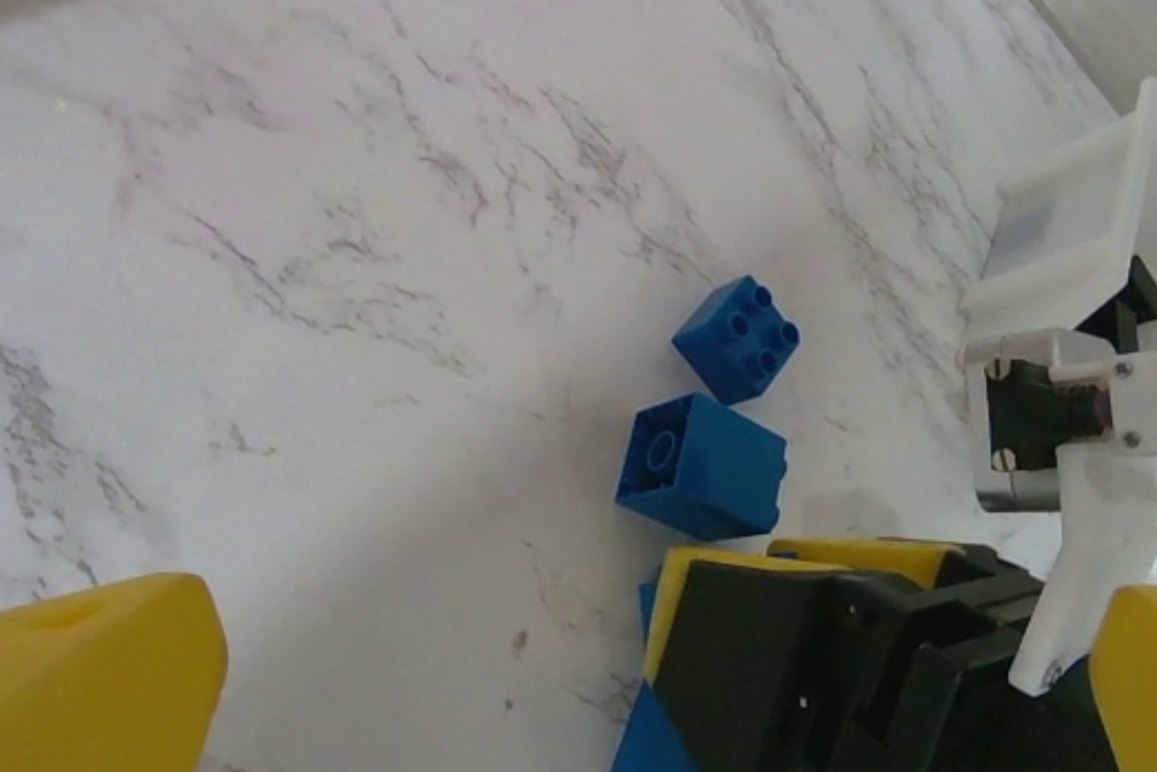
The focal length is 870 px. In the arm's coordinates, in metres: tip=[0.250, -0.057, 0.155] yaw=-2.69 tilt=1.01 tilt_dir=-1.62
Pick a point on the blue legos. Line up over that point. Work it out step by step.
Blue legos: pixel (699, 469)
Going straight down, the gripper lands at: (286, 629)
Offset right in the image ≈ 0.101 m
Offset up in the image ≈ 0.046 m
Image right, in the arm's axes = (cos(yaw), sin(yaw)) = (cos(-2.69), sin(-2.69)) = (-0.900, -0.436)
Image up, in the arm's axes = (-sin(yaw), cos(yaw)) = (0.436, -0.900)
Move = offset right · image right + offset up · image up = 0.101 · (-0.900, -0.436) + 0.046 · (0.436, -0.900) = (-0.071, -0.085) m
New position = tip + move = (0.250, -0.057) + (-0.071, -0.085) = (0.179, -0.142) m
Distance to move = √((-0.071)² + (-0.085)²) = 0.111 m
Lined up already (within 0.02 m)? 0.111 ≥ 0.02, so no
